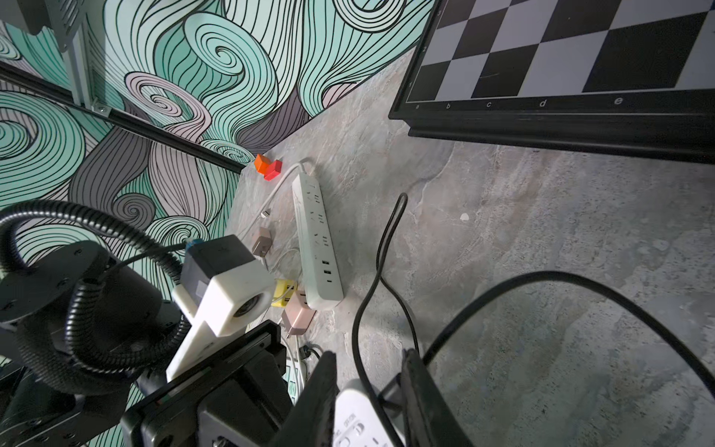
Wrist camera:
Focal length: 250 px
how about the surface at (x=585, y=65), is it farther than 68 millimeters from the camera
yep
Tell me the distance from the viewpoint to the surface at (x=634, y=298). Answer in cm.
15.2 centimeters
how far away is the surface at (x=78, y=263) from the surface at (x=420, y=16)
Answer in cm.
45.5 centimeters
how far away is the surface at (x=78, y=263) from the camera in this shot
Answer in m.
0.168 meters
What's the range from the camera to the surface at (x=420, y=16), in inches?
14.4 inches
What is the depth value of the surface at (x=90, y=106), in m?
0.631 meters
